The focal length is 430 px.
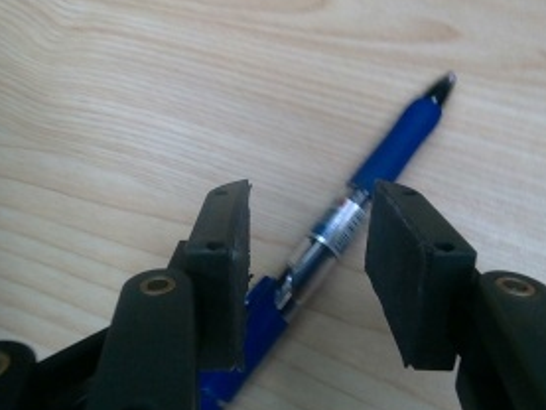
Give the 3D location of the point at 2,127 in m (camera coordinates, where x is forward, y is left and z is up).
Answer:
(0.147, 0.094, 0.027)

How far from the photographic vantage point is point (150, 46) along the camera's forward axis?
0.16 meters

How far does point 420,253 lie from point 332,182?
6.7cm

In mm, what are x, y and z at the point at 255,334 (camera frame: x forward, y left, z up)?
(115, 5, -34)

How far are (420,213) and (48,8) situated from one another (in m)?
0.16

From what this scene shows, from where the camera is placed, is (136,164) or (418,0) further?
(418,0)

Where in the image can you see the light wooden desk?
(97,111)

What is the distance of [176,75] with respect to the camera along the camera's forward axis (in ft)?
0.50

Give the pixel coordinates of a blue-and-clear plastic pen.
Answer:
(361,215)

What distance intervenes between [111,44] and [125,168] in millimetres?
52

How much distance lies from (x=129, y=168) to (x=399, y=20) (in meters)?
0.11

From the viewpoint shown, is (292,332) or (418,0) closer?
(292,332)

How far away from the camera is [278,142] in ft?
0.47

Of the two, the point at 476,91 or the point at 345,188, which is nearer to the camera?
the point at 345,188

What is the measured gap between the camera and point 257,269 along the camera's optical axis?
128mm

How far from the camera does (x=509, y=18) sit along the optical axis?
158 millimetres

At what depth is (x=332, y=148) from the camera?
141mm

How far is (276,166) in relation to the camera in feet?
0.46

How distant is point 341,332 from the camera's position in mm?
122
